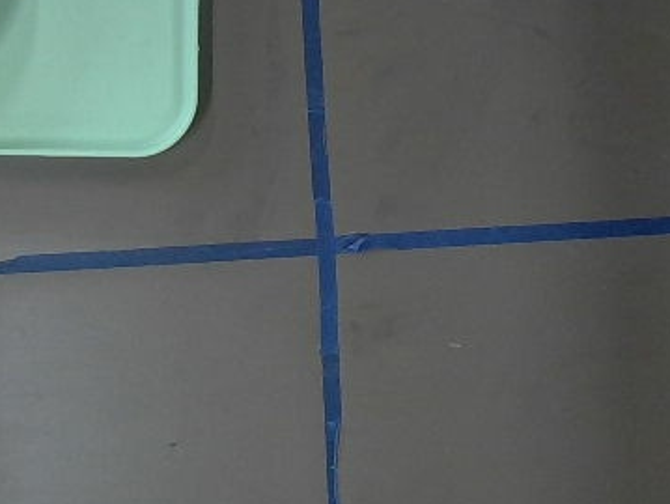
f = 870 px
Operator: Depth estimate for point <165, 422>, please. Answer in millimetres. Answer in JSON.
Robot: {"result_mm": 497}
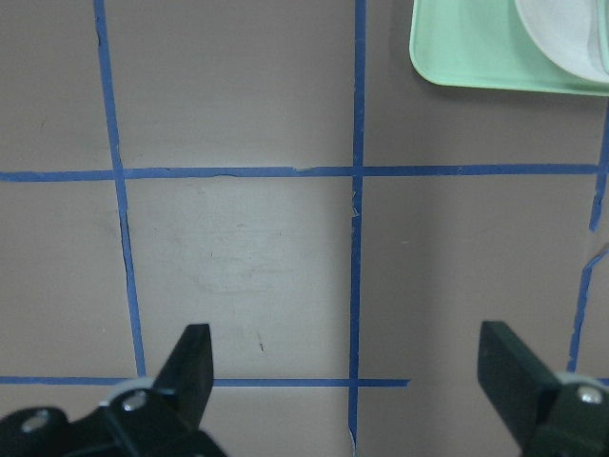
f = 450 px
Operator: Depth estimate for point <250, 410>, please. Answer in millimetres. Answer in JSON.
Robot: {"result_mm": 511}
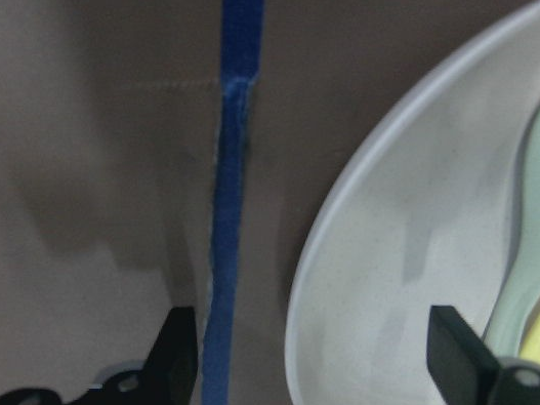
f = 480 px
Operator: Depth estimate for point <449, 78>, please. Answer in millimetres. Answer in JSON.
Robot: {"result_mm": 132}
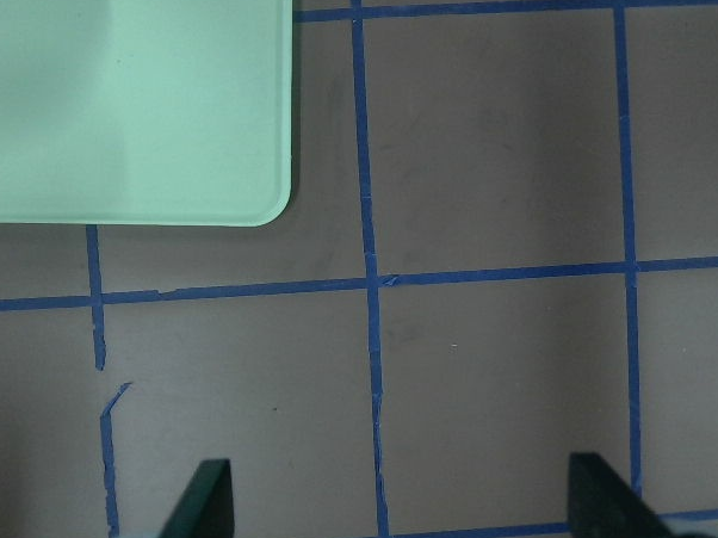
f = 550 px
Operator: Depth estimate for point <495, 346>, please. Answer in millimetres. Answer in JSON.
Robot: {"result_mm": 507}
